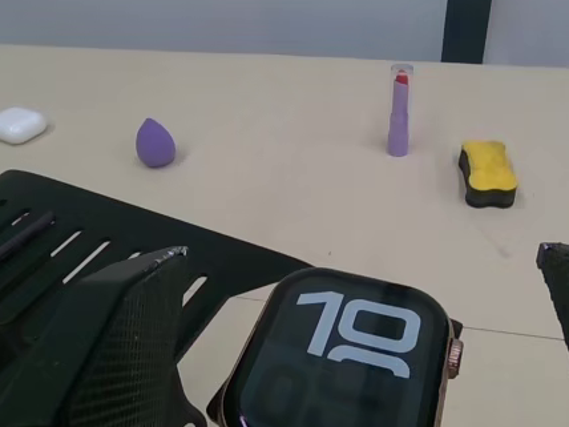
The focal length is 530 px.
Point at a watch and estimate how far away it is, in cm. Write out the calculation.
Position in the image: (330, 405)
Edge pixels: (242, 354), (441, 411)
Size in the image = √((441 - 242)² + (411 - 354)²) = 207 px
Real size ≈ 4.2 cm
Depth = focal length × real size / size in the image = 530 × 4.2 / 207 = 10.8 cm
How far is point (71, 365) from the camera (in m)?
0.061
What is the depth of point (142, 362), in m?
0.079
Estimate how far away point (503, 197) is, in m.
0.396
